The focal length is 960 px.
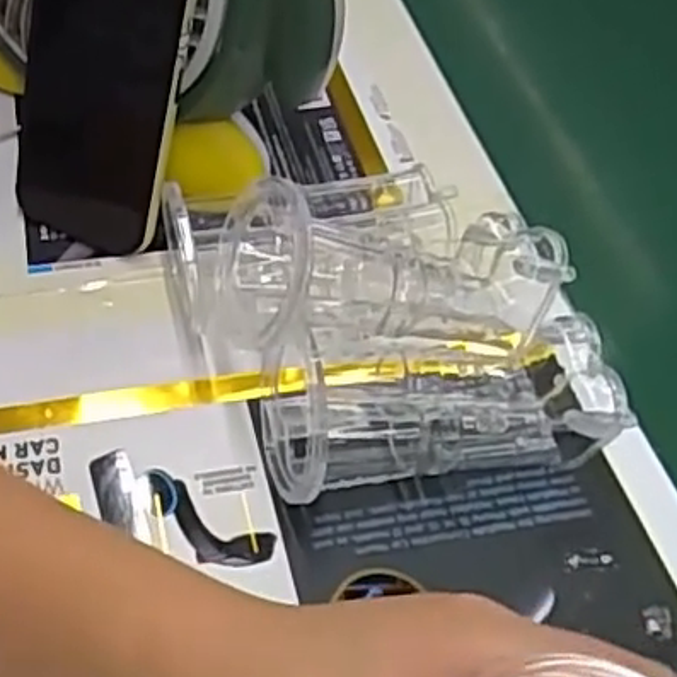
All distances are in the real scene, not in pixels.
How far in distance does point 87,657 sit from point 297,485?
0.386 feet

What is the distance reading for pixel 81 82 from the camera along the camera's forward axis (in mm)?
502

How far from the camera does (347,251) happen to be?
1.320ft

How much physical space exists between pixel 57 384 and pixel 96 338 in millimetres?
27

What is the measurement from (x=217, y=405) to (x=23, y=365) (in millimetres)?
92

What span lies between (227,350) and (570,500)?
0.497 feet

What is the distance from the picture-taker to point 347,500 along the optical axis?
41.7cm

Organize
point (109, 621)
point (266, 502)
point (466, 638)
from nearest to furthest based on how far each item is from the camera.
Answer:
point (466, 638) → point (109, 621) → point (266, 502)

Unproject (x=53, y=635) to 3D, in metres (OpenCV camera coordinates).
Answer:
(-0.087, 0.090, 0.300)

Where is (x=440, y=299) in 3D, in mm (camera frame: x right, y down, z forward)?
(42, -18, 424)

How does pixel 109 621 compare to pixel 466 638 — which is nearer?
pixel 466 638

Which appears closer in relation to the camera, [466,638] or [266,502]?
[466,638]

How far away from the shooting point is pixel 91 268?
1.507 feet

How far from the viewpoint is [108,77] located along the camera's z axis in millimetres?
491

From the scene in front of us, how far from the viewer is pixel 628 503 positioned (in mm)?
419

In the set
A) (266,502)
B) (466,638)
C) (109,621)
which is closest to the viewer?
(466,638)

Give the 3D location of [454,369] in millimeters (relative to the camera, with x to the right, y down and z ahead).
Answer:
(46, 11, 420)

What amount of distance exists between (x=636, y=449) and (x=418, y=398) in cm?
8.3

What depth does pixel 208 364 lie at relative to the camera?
1.431ft

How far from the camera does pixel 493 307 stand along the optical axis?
0.426 m

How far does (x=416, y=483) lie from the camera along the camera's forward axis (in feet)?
1.374

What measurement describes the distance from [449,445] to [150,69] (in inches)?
9.08
